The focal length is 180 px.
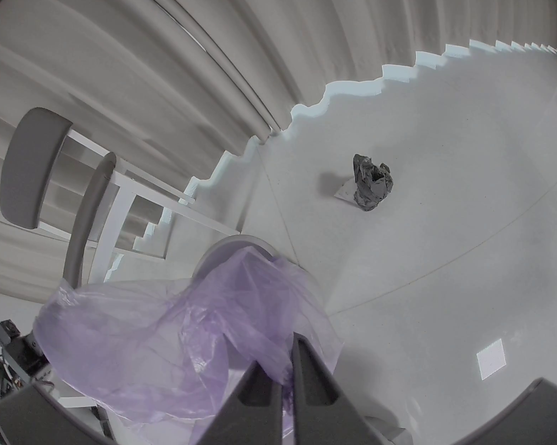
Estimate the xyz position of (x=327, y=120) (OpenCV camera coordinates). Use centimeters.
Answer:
(17.9, -38.5, 63.1)

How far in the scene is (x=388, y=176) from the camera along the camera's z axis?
13.65 inches

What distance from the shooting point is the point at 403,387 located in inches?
10.07

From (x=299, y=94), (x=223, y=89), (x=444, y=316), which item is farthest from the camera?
(x=299, y=94)

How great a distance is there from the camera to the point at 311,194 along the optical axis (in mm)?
549

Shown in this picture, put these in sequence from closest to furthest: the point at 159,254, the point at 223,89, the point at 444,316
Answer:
the point at 444,316, the point at 223,89, the point at 159,254

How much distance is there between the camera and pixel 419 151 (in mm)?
428

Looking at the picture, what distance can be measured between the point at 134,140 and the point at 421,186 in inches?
40.18

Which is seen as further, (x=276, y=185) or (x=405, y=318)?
(x=276, y=185)

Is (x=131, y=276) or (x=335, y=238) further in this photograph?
(x=131, y=276)

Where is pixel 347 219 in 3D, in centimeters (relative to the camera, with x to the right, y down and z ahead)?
(18.3, -1.0, 46.8)

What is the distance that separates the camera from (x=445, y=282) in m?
0.301

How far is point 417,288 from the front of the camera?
1.080ft

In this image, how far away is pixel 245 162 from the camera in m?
0.760

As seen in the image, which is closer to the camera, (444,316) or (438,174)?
(444,316)

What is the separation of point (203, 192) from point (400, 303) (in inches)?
34.11

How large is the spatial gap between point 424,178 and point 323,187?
0.286 m

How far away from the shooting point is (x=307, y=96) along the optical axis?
2.042 ft

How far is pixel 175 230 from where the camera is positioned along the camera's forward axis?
85.5cm

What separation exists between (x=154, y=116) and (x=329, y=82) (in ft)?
2.230

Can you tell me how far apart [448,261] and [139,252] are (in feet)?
3.688

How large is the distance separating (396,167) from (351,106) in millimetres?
324

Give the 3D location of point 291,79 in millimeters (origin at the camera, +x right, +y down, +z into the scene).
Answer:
(43, -511, 565)
